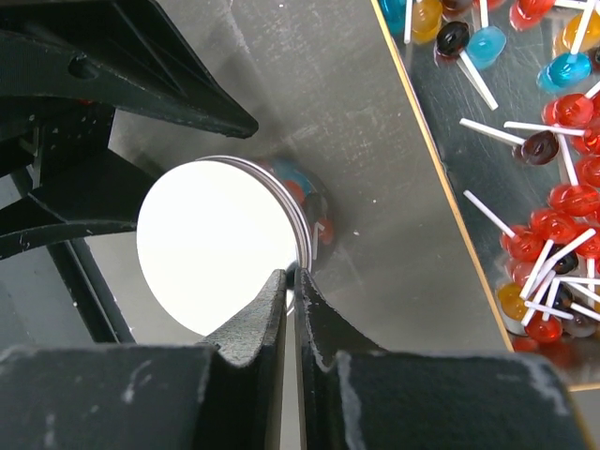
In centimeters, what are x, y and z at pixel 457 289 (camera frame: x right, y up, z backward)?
(8.3, -3.2, -19.3)

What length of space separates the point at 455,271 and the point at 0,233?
0.729ft

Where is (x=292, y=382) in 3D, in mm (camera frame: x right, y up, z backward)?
(-5, -101, -239)

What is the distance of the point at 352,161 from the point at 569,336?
136 mm

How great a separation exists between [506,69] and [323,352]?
16.3cm

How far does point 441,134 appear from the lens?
181 millimetres

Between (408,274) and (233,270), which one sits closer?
(233,270)

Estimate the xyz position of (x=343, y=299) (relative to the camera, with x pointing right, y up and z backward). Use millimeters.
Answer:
(26, -42, -216)

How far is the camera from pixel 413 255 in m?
0.197

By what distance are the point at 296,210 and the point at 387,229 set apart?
70 millimetres

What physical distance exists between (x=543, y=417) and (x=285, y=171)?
0.149 metres

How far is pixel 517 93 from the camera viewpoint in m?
0.167

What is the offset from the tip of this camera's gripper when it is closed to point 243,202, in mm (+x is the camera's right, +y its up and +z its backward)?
(-19, 31, 0)

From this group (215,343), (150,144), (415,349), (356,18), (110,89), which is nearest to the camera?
(215,343)

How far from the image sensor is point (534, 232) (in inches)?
6.63

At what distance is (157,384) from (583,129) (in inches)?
7.52

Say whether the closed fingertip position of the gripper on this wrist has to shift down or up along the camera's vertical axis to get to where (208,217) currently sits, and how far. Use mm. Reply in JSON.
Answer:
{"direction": "up", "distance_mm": 24}

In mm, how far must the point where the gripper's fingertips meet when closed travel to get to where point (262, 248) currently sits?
17

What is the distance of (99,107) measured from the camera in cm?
19.9

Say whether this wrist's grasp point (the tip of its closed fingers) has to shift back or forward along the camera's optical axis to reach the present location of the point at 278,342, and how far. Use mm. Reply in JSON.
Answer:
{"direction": "back", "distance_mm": 62}

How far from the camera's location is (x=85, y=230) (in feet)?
0.639

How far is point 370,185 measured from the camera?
0.198 meters

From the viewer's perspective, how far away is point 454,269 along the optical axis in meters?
0.192

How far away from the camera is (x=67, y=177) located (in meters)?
0.202

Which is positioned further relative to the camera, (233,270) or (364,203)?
(364,203)

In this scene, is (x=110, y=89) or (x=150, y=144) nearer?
(x=110, y=89)

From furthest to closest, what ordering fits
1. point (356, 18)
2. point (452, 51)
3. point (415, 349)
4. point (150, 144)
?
point (150, 144)
point (415, 349)
point (356, 18)
point (452, 51)
